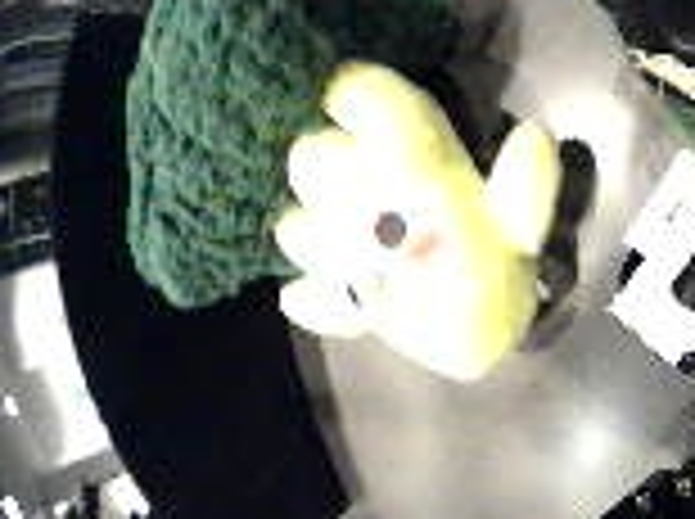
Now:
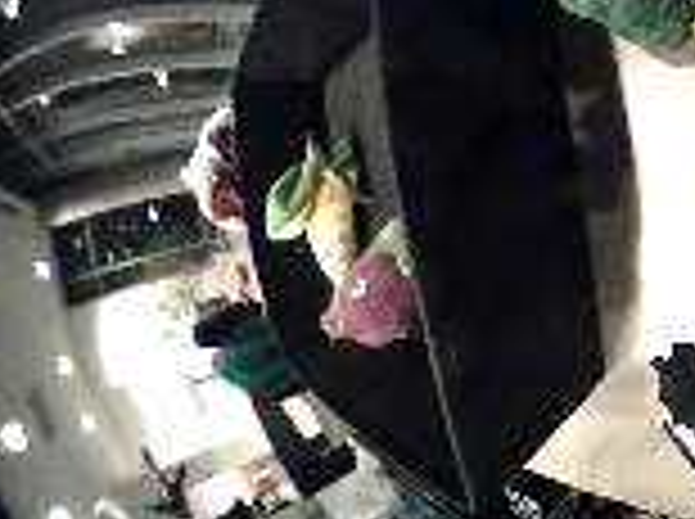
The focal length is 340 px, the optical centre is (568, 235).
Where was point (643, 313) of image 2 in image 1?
[360, 476]
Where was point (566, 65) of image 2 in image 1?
hidden
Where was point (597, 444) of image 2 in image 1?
out of view
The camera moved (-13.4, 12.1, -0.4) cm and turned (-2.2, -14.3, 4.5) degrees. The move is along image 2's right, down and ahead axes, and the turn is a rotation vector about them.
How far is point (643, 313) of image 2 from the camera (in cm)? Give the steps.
Match in image 1: (360, 476)
Lens distortion: too large to triangulate
Estimated depth: about 22.5 cm
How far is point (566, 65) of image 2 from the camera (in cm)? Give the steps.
Match in image 1: hidden, so can't triangulate
Estimated depth: about 21.8 cm
